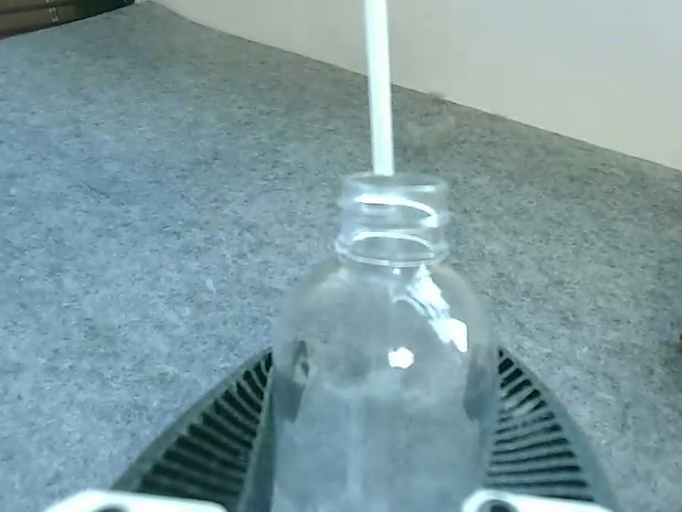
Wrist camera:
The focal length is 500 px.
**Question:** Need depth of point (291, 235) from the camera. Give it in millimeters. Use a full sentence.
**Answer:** Measured from the camera, point (291, 235) is 313 mm away.

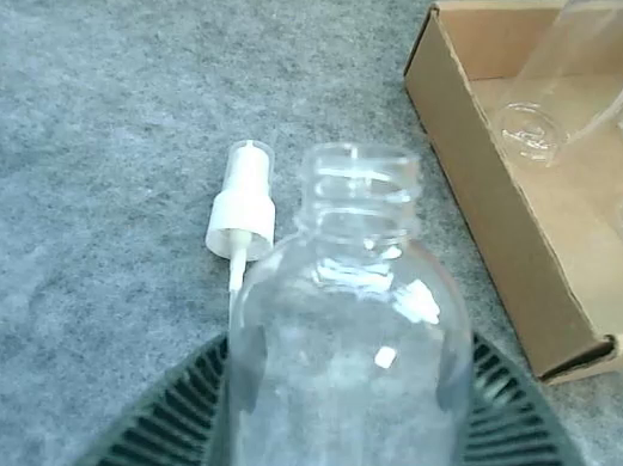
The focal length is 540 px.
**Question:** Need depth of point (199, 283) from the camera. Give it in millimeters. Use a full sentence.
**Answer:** Measured from the camera, point (199, 283) is 185 mm away.

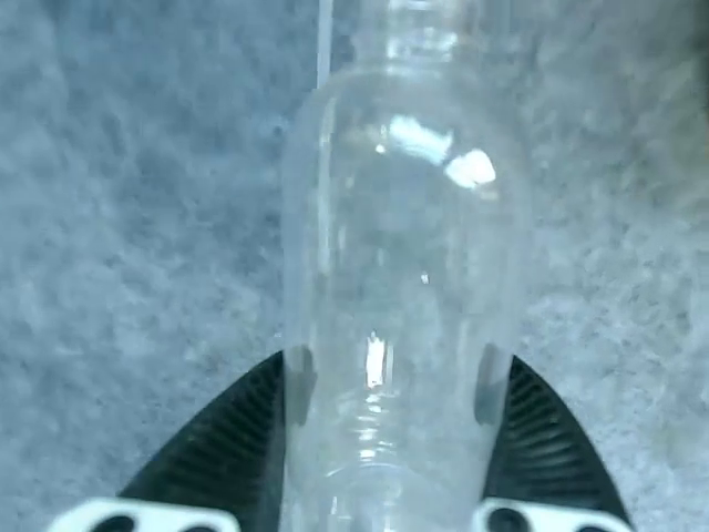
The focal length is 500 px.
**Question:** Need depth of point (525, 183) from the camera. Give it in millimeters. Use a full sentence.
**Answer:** Measured from the camera, point (525, 183) is 142 mm away.

